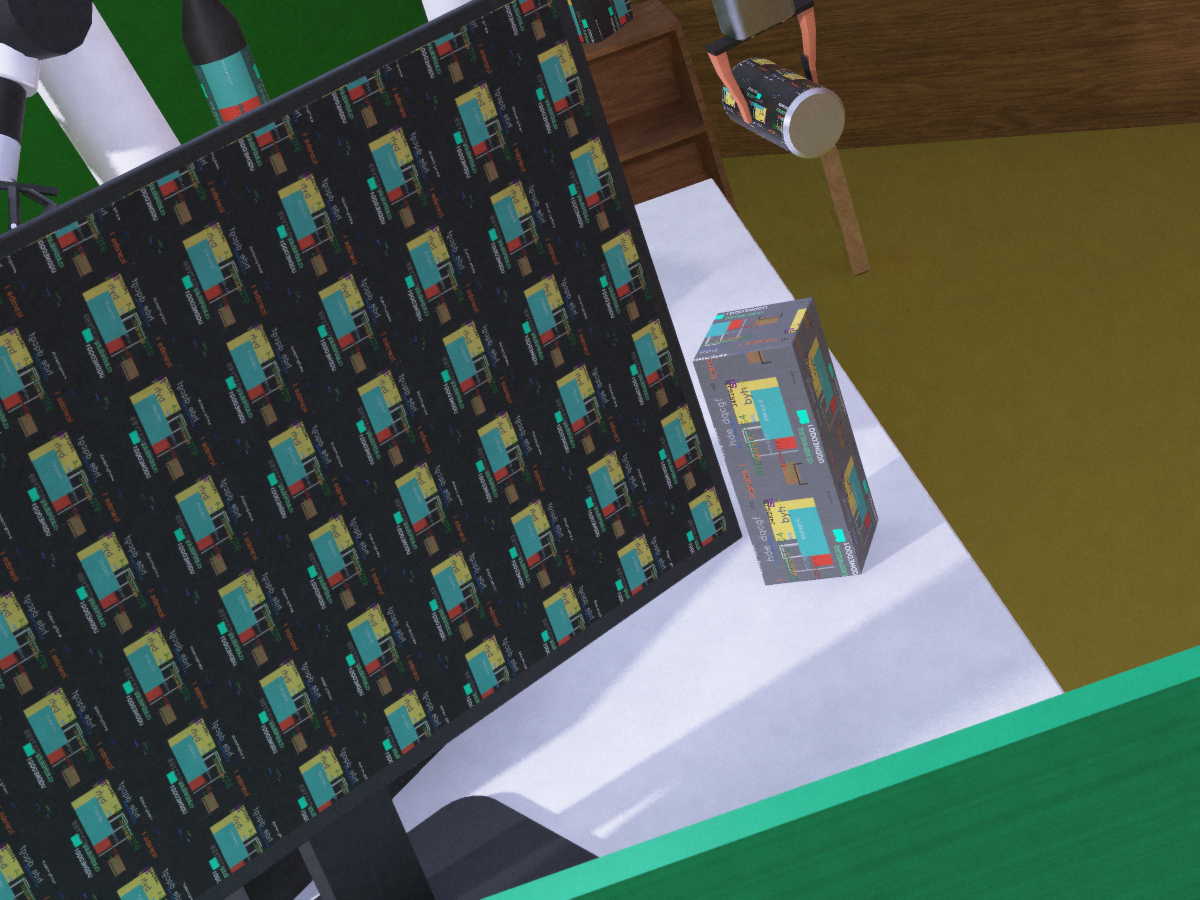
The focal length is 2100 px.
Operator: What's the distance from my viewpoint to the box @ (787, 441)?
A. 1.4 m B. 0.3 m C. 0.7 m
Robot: A
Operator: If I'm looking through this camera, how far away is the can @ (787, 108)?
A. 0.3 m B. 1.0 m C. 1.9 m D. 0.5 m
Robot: C
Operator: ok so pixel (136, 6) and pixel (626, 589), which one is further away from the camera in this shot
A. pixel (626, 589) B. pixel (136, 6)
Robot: B
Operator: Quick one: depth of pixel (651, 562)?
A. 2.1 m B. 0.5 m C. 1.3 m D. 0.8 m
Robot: C
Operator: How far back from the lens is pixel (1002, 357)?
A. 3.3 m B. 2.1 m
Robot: A
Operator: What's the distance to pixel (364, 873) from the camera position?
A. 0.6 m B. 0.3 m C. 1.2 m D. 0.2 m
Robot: C
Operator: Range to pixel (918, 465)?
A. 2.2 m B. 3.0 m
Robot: B
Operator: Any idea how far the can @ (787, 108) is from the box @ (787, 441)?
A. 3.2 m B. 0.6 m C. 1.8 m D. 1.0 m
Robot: B
